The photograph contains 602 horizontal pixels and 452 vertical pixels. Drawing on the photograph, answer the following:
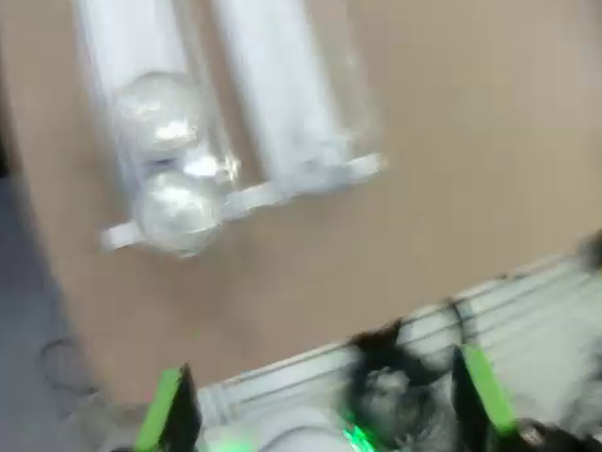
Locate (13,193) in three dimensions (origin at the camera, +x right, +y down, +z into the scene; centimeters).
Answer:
(-78.4, -8.8, 114.5)

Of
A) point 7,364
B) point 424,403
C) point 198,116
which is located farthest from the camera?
point 7,364

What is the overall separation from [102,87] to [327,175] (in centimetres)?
20.8

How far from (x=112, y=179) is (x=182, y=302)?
122 millimetres

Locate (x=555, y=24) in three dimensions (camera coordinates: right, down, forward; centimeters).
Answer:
(30.8, -24.4, 48.9)

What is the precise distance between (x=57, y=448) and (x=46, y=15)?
1.370 m

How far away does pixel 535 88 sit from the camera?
0.485m

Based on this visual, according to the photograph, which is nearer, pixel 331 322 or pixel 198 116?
pixel 198 116

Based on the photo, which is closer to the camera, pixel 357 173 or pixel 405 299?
pixel 357 173

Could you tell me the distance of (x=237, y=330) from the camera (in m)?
0.426

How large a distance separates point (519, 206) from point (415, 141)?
14.9cm

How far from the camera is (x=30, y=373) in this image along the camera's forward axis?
120.7cm

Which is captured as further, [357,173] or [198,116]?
[357,173]

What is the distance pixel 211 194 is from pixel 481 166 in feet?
1.042

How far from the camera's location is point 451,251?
47.3cm

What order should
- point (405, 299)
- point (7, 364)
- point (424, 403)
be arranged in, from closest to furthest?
point (405, 299) < point (424, 403) < point (7, 364)

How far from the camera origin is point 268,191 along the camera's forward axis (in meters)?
0.412

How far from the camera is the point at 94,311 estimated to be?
390 mm

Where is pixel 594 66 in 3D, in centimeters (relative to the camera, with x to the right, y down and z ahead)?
(37.7, -20.4, 51.1)

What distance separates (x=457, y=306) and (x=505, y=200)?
0.208 meters

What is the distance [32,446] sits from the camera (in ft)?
4.030

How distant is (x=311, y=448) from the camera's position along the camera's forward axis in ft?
1.825

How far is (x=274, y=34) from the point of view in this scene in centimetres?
39.9
